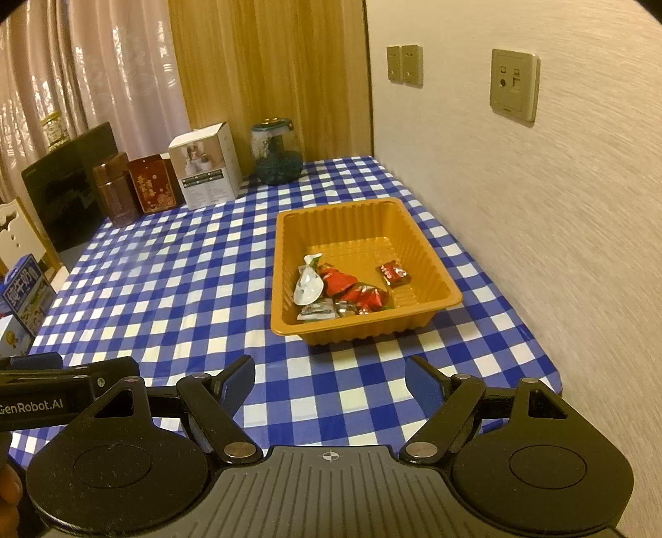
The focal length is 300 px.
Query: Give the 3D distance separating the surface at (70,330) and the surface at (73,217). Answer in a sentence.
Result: The 3D distance between the surface at (70,330) and the surface at (73,217) comes to 26.4in.
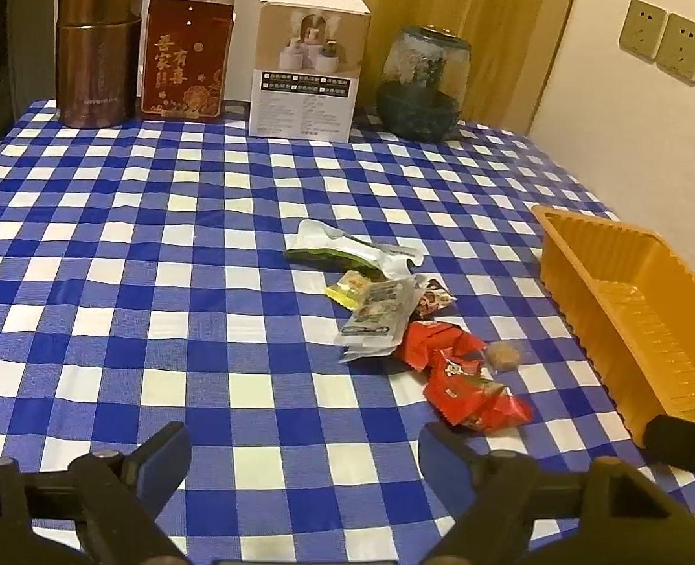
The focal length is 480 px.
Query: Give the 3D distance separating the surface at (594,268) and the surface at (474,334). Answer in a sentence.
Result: The 3D distance between the surface at (594,268) and the surface at (474,334) comes to 8.4in.
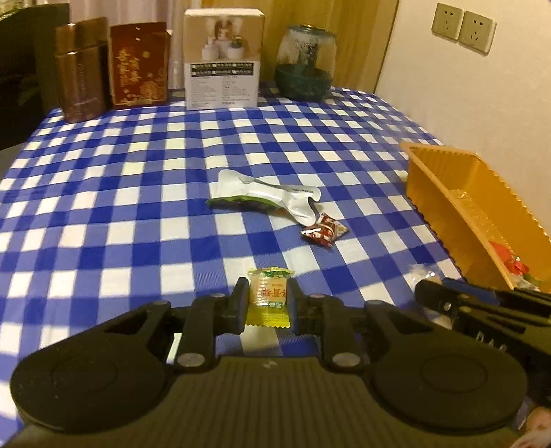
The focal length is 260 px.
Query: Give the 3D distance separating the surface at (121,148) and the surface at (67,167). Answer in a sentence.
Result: The 3D distance between the surface at (121,148) and the surface at (67,167) comes to 3.4in.
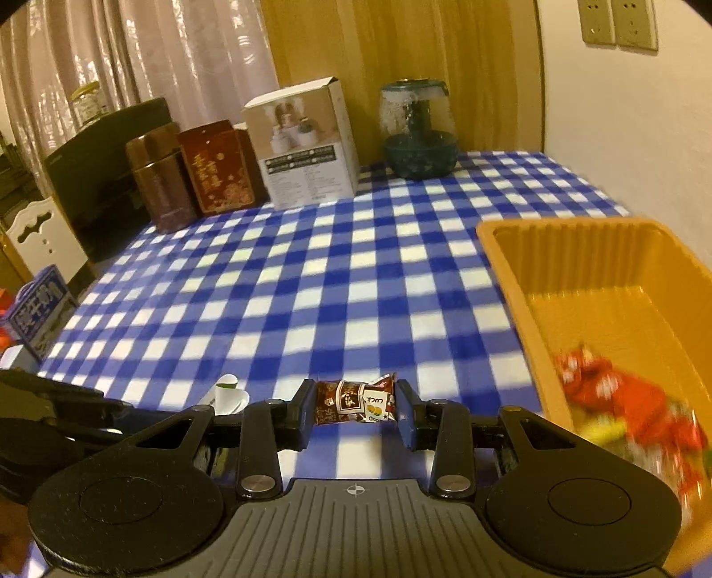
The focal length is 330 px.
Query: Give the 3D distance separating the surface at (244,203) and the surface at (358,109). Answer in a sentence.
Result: The 3D distance between the surface at (244,203) and the surface at (358,109) comes to 10.5in.
